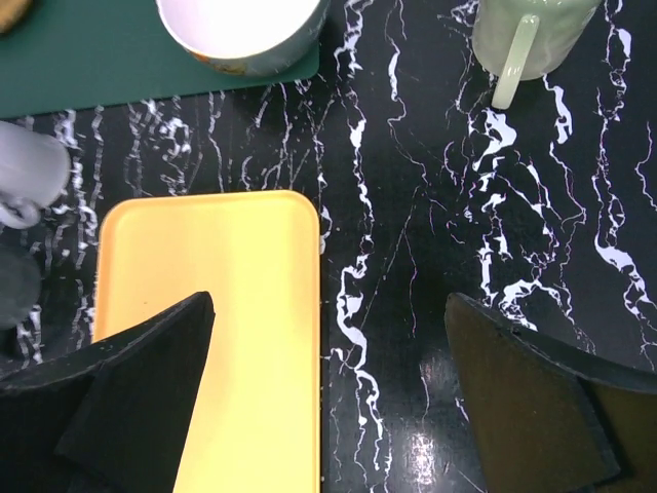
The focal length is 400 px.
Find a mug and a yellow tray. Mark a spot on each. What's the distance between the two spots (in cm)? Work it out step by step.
Mug: pixel (35, 161), depth ≈ 39.3 cm
Yellow tray: pixel (240, 247), depth ≈ 37.6 cm
Gap in the image plane ≈ 22.5 cm
Depth gap = 39.3 - 37.6 = 1.7 cm
Distance = √(gap in the image plane² + depth gap²) = √(22.5² + 1.7²) = 22.6 cm
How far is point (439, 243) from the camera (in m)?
0.346
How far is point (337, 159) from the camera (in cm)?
37.4
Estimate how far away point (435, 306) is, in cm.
33.9
